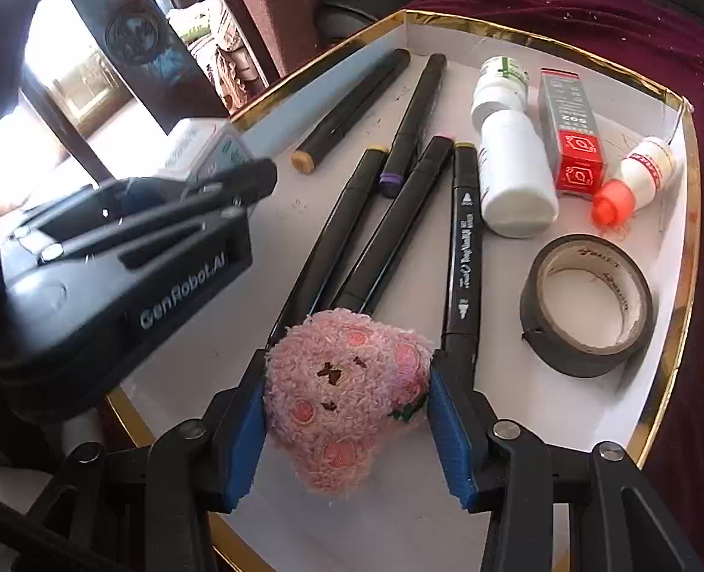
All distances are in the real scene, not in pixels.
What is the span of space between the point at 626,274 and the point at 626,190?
4.7cm

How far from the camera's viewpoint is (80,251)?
0.082 metres

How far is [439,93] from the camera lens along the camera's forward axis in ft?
0.720

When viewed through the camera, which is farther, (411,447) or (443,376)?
(411,447)

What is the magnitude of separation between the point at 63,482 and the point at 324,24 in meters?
1.412

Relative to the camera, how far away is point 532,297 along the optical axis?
0.128 m

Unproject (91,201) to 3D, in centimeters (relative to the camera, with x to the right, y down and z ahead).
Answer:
(-11.3, -3.5, 12.8)

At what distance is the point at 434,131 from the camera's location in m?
0.203

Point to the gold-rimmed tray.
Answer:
(685, 211)

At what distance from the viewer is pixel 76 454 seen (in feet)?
0.203

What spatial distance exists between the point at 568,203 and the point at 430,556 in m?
0.173

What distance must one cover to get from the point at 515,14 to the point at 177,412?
416 mm

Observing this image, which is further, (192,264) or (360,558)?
(360,558)

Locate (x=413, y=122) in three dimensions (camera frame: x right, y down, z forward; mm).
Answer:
(36, -93, 195)

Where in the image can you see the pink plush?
(345, 396)

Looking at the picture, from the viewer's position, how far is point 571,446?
113mm

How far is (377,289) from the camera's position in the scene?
0.153m

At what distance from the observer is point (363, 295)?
14.9cm

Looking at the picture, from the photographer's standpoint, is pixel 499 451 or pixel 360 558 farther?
pixel 360 558
